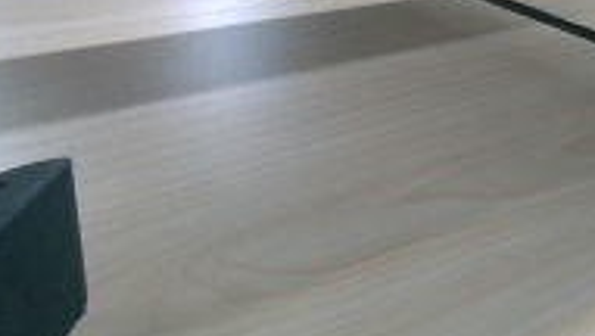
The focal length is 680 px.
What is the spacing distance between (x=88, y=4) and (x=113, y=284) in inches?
11.33

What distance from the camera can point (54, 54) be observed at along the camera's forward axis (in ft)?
1.242

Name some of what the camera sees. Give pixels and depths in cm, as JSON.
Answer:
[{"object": "tabletop", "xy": [350, 213], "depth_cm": 26.1}]

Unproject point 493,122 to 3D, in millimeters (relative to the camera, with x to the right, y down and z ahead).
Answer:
(98, -23, 334)

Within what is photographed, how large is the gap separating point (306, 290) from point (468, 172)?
107 mm

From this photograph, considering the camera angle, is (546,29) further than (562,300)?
Yes

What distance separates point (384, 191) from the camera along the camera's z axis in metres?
0.275

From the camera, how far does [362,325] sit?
209mm

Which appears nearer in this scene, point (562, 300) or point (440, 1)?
point (562, 300)

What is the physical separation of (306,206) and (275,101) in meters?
0.095

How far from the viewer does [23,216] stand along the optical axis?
8.0 centimetres

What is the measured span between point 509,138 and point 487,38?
0.142 metres

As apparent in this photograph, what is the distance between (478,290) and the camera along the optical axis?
0.225m

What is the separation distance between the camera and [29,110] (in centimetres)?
32.0

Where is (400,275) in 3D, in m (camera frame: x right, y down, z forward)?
(0.035, 0.036, 0.230)

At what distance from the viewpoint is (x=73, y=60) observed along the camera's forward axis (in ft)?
1.219

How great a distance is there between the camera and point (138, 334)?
0.202 metres

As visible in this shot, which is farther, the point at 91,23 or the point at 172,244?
the point at 91,23
